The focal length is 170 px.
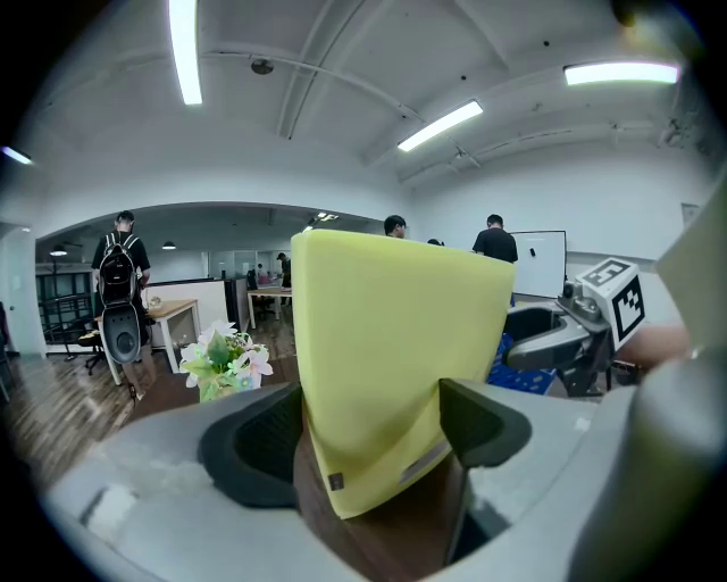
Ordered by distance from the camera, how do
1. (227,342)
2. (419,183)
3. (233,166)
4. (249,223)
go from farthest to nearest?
(249,223), (419,183), (233,166), (227,342)

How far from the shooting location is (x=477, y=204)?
7.879 ft

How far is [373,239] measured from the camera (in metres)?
0.073

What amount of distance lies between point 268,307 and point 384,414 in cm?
452.4

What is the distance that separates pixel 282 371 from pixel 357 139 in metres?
3.501

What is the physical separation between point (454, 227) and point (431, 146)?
151.3cm

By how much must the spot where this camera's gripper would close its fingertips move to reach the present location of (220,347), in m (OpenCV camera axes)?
(-0.306, 0.049, 0.164)

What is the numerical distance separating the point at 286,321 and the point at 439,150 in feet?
14.738

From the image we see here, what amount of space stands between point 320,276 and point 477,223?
10.682 ft

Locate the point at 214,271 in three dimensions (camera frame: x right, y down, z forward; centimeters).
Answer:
(-455.8, -75.1, 400.7)

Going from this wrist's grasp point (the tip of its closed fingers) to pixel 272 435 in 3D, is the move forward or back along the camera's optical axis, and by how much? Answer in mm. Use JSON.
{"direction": "back", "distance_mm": 43}

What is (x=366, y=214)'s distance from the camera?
302.9cm

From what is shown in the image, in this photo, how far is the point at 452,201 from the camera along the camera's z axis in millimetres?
2775

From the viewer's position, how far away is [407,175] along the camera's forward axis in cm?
311.4

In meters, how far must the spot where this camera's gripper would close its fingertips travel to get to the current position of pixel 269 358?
2.283

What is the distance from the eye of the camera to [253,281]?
11.583 feet

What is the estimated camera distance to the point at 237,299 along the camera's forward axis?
2.260 metres

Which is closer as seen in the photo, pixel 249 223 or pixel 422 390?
pixel 422 390

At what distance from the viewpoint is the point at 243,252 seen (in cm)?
441.2

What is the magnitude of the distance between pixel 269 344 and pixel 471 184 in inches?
165.32

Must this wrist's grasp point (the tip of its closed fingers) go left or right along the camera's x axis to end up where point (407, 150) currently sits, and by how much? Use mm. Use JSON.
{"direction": "right", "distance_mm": 522}

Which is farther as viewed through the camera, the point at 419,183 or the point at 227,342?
the point at 419,183

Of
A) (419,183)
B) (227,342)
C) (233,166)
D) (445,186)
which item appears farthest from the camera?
(419,183)

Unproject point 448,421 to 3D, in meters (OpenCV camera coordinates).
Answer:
(0.051, 0.081, 0.091)

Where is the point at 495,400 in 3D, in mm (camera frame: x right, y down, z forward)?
(61, 50, 64)

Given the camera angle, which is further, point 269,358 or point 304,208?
point 304,208

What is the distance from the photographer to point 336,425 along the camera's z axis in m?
0.082
